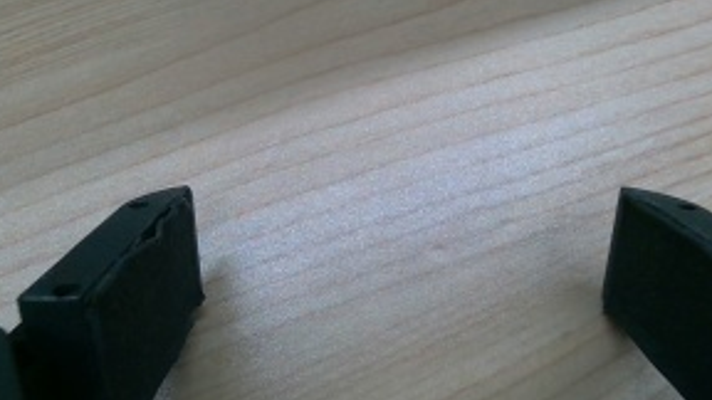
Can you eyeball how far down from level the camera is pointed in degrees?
63°
